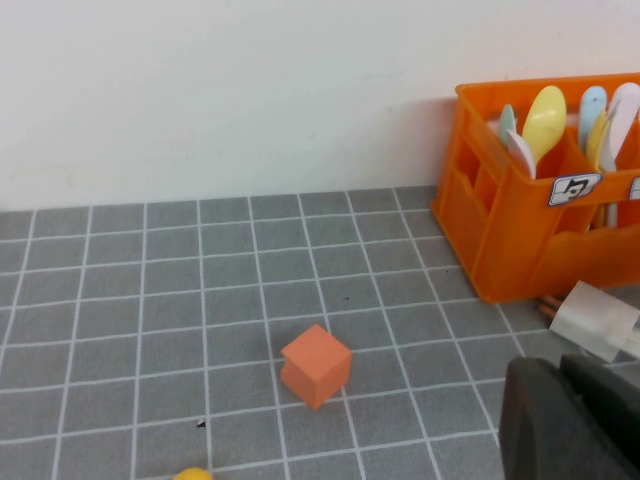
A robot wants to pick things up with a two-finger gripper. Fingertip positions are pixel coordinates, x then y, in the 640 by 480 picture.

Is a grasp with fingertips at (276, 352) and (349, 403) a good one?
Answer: Yes

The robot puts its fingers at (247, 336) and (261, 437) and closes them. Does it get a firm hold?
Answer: No

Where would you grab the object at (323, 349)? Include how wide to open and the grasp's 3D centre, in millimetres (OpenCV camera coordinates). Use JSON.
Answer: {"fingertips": [[274, 369], [355, 380]], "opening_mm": 61, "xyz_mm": [-1, 95, 451]}

